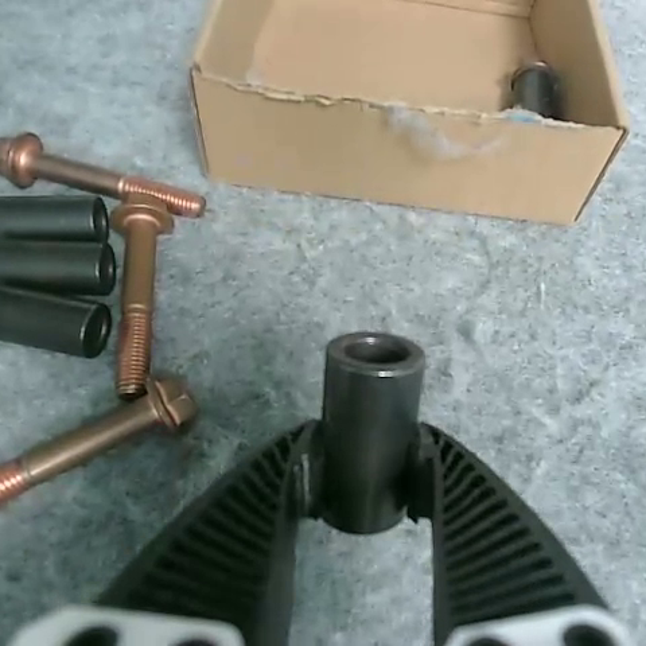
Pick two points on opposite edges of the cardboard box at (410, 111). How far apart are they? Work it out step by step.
Real size: about 15.5 cm
Opposite edges: (197, 111), (625, 111)
Size in the image = 625 - 197 = 428 px
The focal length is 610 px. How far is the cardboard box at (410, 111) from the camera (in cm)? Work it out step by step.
Distance = focal length * real size / size in the image = 610 * 15.5 / 428 = 22.1 cm
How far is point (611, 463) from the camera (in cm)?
20.1
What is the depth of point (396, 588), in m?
0.171
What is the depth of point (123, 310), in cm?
20.0
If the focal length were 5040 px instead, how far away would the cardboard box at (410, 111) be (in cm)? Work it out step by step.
Distance = focal length * real size / size in the image = 5040 * 15.5 / 428 = 182.5 cm
